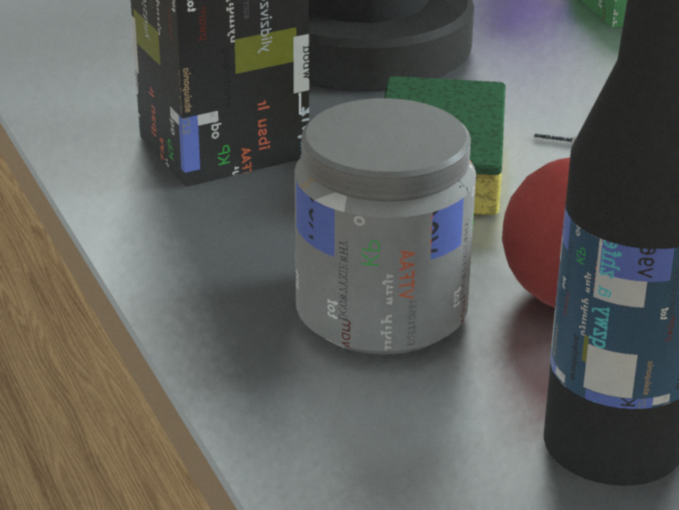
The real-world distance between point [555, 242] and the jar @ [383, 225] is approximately 9 centimeters.
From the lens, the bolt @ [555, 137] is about 90 centimeters away.
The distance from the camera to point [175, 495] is 156 centimeters.
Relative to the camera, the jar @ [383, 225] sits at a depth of 68 centimeters.
